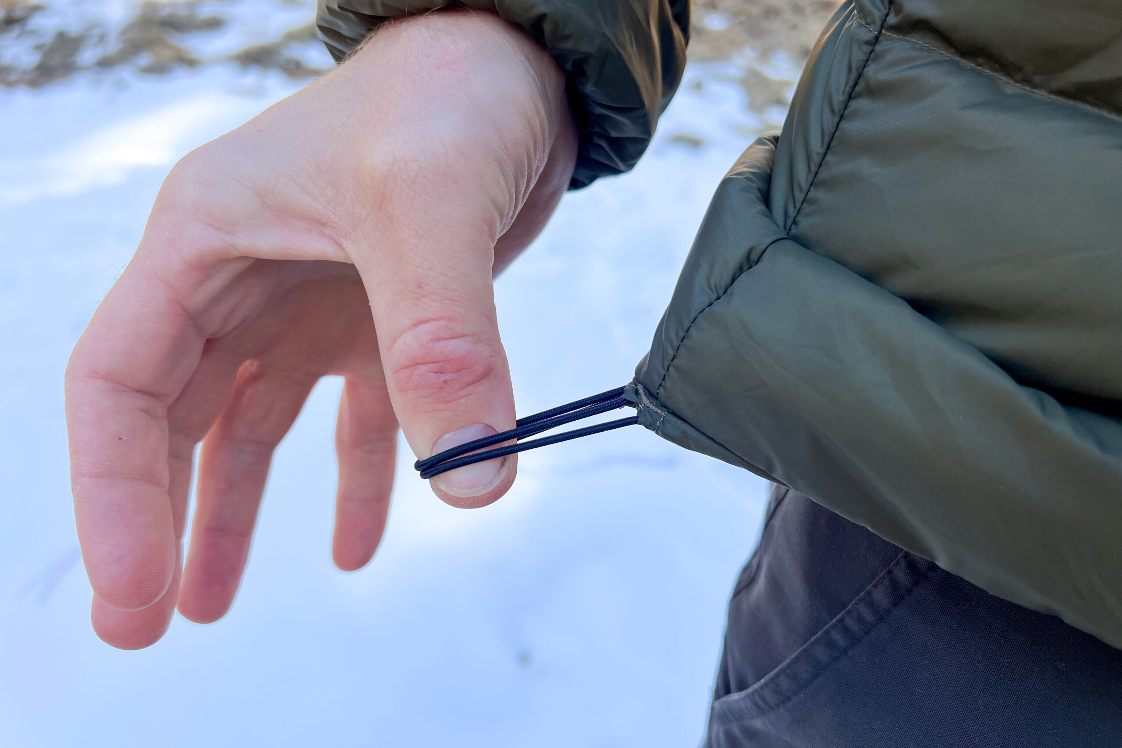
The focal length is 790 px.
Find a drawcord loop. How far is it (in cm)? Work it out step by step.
Location: (530, 430)
Opposite edges: (415, 468), (633, 403)
Size in the image = √((633 - 415)² + (468 - 403)²) = 227 px
Physical size ≈ 4.2 cm
Depth = focal length · physical size / size in the image = 790 · 4.2 / 227 = 14.6 cm
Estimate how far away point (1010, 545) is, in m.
0.12
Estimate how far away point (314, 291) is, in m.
0.21
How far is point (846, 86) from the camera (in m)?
0.13
